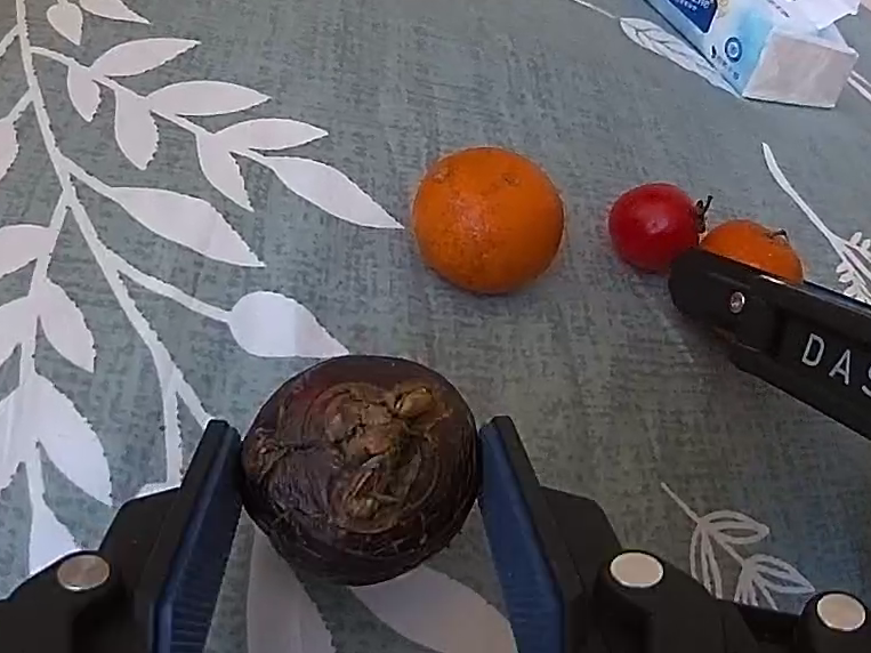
Which one would be bigger if you held them side by side, the small red tomato at (654, 223) or the dark brown wrinkled fruit at (363, 454)?
dark brown wrinkled fruit

Which side of the small red tomato at (654, 223) is the dark brown wrinkled fruit at (363, 454) on in the image, left or right?
left

If a person carried the dark brown wrinkled fruit at (363, 454) to the small red tomato at (654, 223), would they be moving it farther from the camera or closer to the camera?
farther

Direction in the image for moving the dark brown wrinkled fruit at (363, 454) to the small red tomato at (654, 223)? Answer up or down.
up

